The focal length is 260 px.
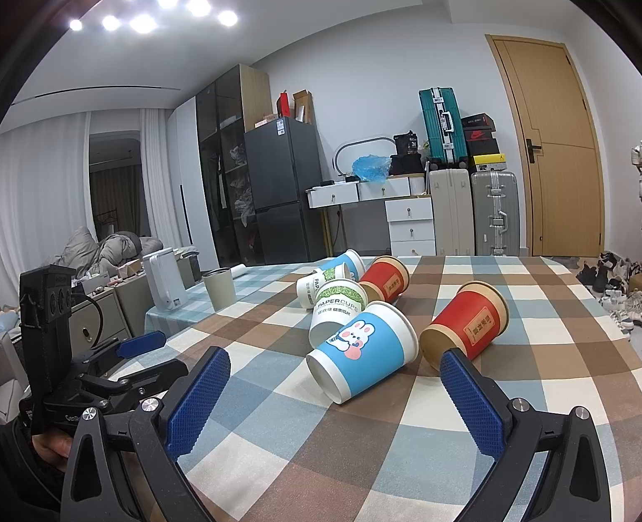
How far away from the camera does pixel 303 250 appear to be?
2.489 meters

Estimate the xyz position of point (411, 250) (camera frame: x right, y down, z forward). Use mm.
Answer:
(739, -93, 1999)

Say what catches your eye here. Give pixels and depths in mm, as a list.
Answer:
- white kettle [166, 279]: 832 mm
- red cup [469, 321]: 203 mm

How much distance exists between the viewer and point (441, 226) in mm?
1813

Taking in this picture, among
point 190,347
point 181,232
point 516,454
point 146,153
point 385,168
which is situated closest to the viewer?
point 516,454

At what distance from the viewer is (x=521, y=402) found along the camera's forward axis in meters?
0.054

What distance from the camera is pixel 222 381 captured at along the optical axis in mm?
94

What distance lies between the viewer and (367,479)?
0.402ft

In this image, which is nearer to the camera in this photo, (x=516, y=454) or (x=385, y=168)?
(x=516, y=454)

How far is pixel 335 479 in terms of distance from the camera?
127 millimetres

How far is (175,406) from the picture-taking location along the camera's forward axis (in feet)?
0.205

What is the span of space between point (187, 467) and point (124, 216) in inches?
195.61

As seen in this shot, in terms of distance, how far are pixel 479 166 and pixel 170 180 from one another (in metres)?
3.805

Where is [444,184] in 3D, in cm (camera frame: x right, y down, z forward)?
(92.3, -59.7, 171.2)

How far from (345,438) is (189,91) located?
12.692 feet

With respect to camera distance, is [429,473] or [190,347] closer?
[429,473]

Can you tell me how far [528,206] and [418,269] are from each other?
239.3 centimetres

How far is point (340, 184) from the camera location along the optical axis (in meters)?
2.200
